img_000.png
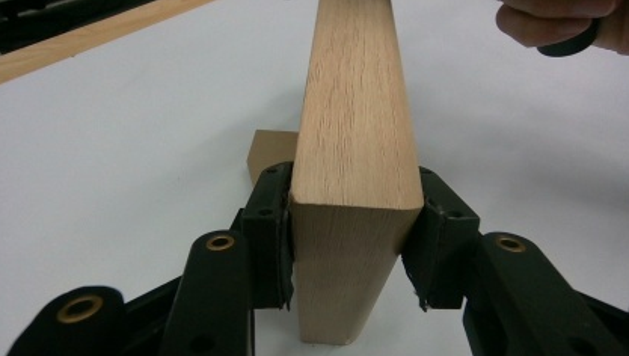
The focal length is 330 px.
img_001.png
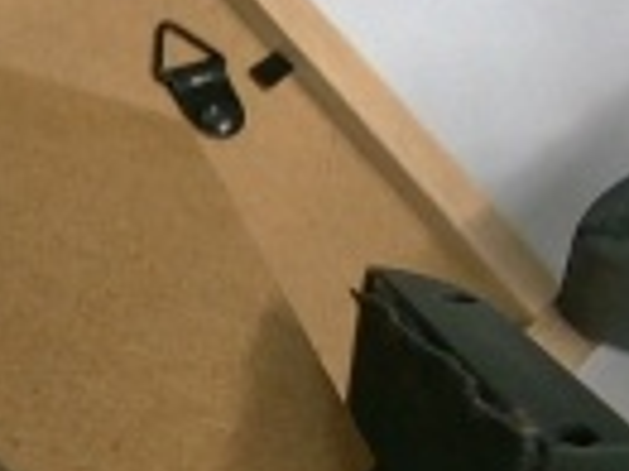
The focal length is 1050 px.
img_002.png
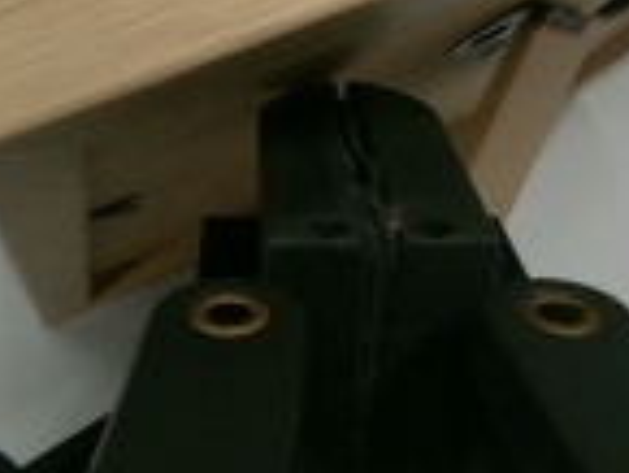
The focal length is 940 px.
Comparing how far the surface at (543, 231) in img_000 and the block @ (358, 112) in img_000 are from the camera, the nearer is the block @ (358, 112) in img_000.
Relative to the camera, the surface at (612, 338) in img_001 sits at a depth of 15.4 centimetres.
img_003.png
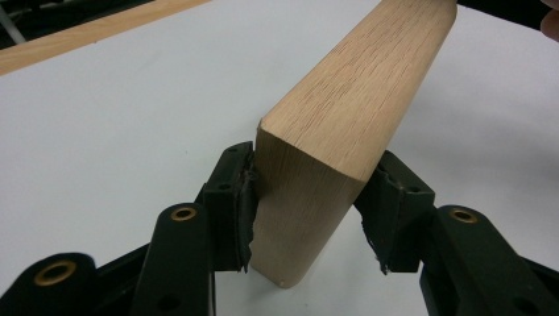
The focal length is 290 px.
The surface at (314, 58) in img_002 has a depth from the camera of 8.5 centimetres.
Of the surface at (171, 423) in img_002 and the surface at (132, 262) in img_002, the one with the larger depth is the surface at (132, 262) in img_002.
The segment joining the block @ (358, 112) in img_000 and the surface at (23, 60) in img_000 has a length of 42.4 centimetres.
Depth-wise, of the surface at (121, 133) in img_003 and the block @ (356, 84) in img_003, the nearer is the block @ (356, 84) in img_003.
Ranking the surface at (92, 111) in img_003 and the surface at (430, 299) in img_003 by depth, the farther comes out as the surface at (92, 111) in img_003.
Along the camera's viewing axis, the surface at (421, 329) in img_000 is 16.5 centimetres out.
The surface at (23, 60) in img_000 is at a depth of 34.7 centimetres.
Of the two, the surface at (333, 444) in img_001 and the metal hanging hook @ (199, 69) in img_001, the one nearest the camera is the surface at (333, 444) in img_001.
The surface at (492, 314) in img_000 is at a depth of 6.6 centimetres.
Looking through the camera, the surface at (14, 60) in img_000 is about 34.6 centimetres away.
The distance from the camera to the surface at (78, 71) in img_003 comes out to 28.5 centimetres.
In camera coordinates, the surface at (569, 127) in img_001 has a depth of 23.7 centimetres.
